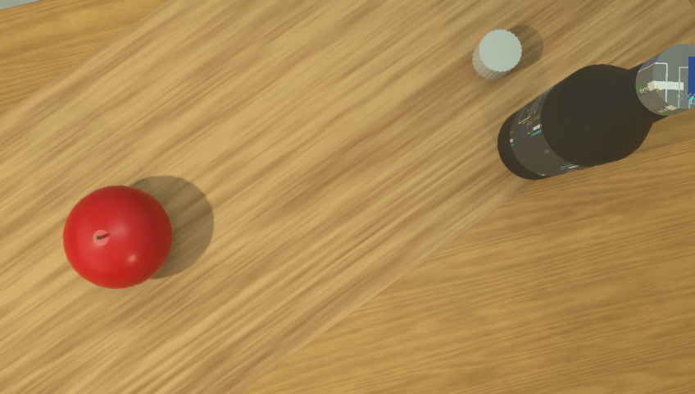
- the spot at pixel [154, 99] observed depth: 0.519 m
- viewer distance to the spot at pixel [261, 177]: 0.516 m
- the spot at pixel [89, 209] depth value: 0.448 m
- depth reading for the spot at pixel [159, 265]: 0.471 m
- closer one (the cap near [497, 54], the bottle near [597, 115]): the bottle
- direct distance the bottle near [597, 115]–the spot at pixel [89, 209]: 0.340 m
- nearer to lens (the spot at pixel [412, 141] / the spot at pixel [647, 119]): the spot at pixel [647, 119]
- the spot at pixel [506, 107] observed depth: 0.520 m
